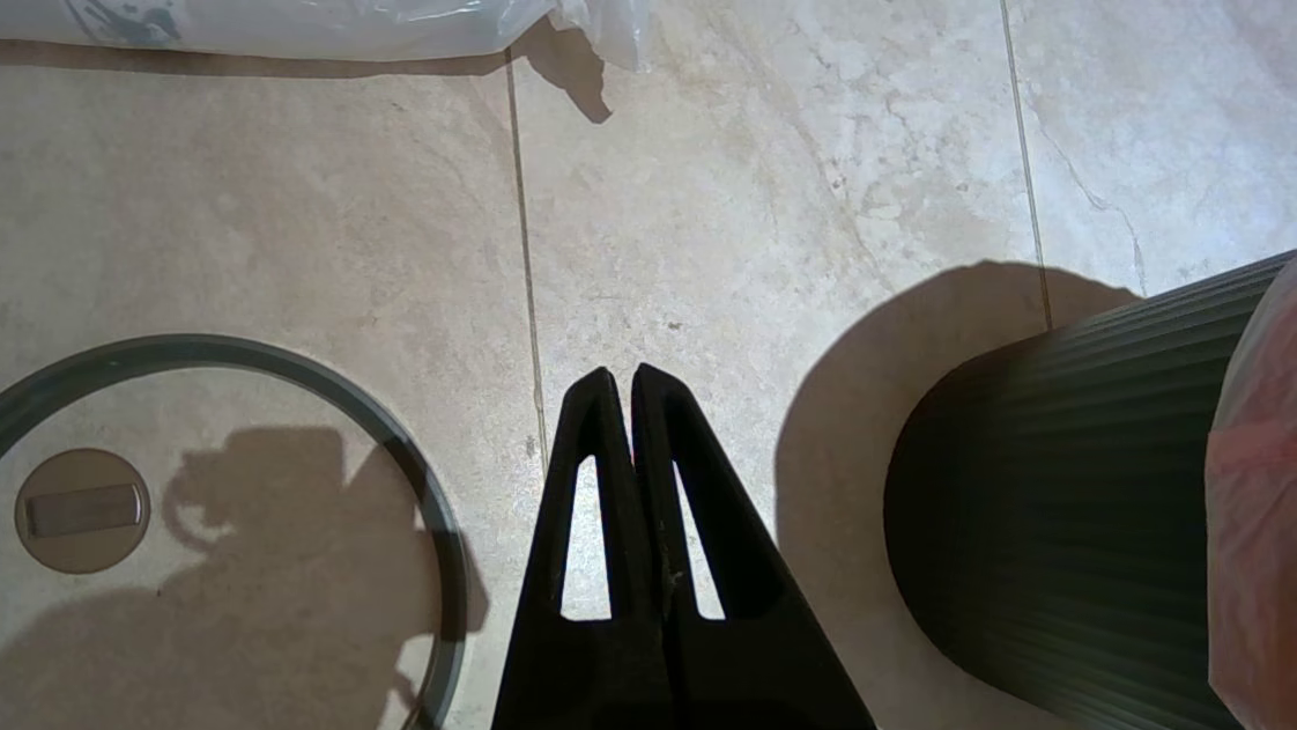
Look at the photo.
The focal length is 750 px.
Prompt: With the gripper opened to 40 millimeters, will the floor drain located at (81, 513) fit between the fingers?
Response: No.

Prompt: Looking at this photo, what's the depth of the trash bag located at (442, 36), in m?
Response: 0.363

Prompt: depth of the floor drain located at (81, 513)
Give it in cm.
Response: 34.9

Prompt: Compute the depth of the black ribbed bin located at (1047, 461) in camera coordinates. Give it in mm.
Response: 312

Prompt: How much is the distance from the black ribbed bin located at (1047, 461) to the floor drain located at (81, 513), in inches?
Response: 17.1

